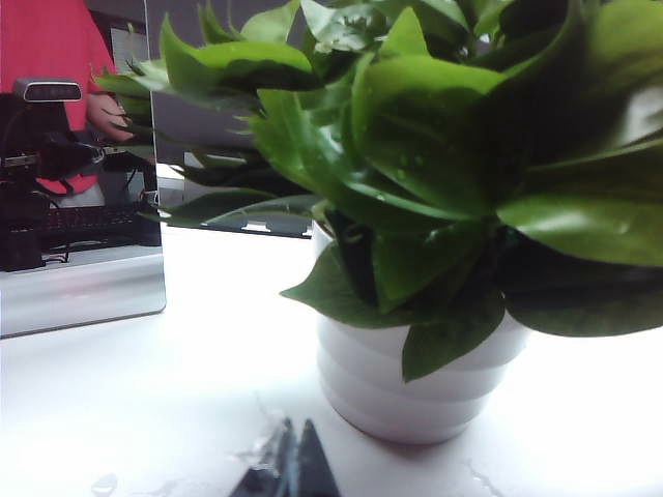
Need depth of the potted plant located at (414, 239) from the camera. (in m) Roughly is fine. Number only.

0.17

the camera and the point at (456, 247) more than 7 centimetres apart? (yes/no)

Yes

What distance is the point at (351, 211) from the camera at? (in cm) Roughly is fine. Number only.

15

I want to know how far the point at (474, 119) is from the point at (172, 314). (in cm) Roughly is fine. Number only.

32

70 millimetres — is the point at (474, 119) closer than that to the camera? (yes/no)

No

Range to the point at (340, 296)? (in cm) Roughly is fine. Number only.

18

